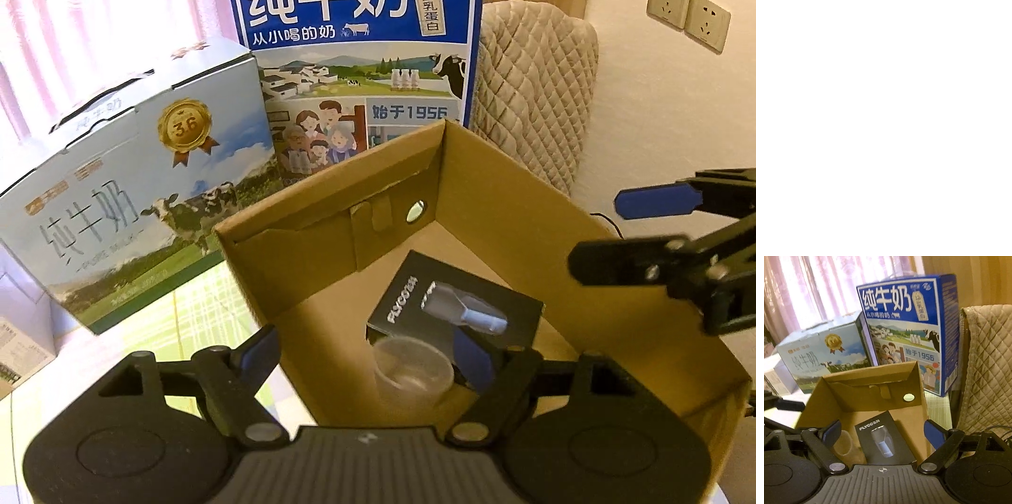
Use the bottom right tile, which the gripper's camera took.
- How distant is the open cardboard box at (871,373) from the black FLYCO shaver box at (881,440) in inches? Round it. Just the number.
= 5
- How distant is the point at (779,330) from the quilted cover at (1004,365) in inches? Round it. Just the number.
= 78
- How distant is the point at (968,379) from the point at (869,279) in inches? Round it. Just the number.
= 43
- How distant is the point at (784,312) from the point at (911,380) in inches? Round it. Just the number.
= 65
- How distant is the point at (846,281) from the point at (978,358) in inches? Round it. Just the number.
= 47
